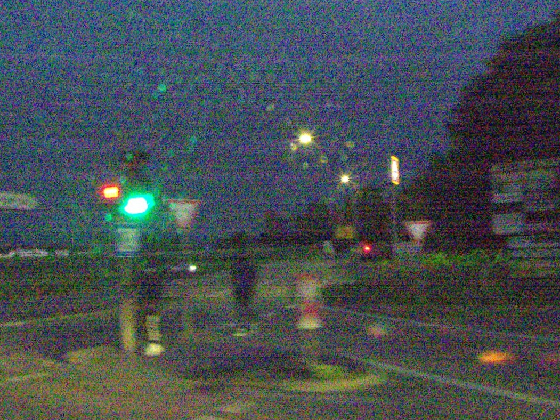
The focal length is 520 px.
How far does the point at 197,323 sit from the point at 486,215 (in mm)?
17005

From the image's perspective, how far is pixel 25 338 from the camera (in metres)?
11.7

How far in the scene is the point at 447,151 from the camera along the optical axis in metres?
26.5

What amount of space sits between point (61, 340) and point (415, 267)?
1901cm

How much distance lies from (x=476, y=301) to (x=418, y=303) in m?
2.10

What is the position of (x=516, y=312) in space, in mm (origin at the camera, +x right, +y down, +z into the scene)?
(6564, 2761, 14900)

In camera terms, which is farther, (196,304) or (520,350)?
(196,304)

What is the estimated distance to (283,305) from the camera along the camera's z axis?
19.4 metres

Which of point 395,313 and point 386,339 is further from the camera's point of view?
point 395,313

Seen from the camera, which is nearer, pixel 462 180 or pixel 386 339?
pixel 386 339

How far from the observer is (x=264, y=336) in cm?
1145

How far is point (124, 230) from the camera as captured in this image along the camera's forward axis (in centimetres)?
932

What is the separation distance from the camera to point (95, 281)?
34828 mm

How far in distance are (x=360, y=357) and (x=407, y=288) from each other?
10.6 m

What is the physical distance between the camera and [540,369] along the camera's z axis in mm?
7719

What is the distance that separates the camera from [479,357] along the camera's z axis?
28.3 ft

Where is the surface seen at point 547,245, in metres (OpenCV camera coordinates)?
(11.31, 1.50, 23.03)

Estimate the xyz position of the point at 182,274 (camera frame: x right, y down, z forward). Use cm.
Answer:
(-818, 517, 4303)

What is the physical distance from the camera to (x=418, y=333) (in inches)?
459

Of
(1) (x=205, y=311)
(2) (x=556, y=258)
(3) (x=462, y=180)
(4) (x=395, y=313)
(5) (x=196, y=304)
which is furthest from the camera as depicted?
(3) (x=462, y=180)

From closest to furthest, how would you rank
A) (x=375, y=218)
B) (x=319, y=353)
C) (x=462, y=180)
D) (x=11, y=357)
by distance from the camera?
(x=319, y=353) < (x=11, y=357) < (x=462, y=180) < (x=375, y=218)

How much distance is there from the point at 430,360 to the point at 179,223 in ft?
18.7

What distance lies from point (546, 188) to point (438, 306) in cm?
986
